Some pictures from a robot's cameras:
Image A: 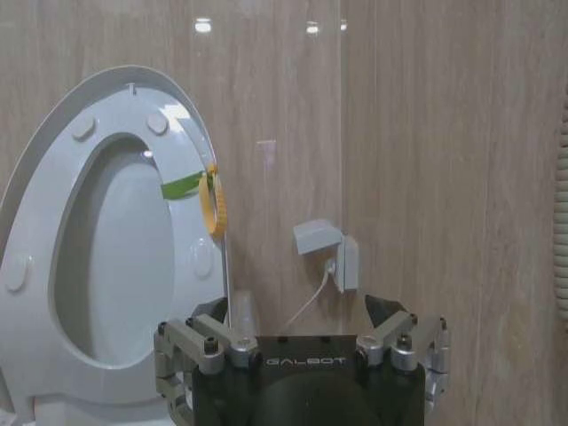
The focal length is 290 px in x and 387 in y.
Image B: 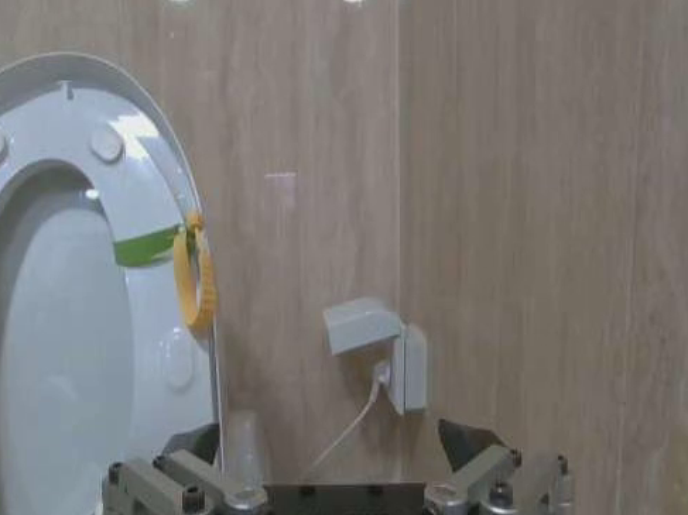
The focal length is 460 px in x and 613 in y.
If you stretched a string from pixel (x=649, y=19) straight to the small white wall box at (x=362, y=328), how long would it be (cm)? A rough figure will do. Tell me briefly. The distance is about 41cm.
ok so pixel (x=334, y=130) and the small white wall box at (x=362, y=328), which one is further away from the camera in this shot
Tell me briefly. I think pixel (x=334, y=130).
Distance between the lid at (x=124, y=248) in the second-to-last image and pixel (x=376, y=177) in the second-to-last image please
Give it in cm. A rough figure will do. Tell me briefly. About 50cm apart.
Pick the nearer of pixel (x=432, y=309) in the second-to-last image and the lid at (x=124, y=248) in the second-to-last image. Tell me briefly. Pixel (x=432, y=309) in the second-to-last image is nearer.
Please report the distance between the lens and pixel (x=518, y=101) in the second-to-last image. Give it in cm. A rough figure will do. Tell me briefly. Maybe 28cm.
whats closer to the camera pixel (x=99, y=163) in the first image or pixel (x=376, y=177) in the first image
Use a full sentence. Pixel (x=99, y=163) in the first image is closer to the camera.
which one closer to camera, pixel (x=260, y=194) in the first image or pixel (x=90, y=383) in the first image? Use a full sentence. Pixel (x=90, y=383) in the first image is closer to the camera.
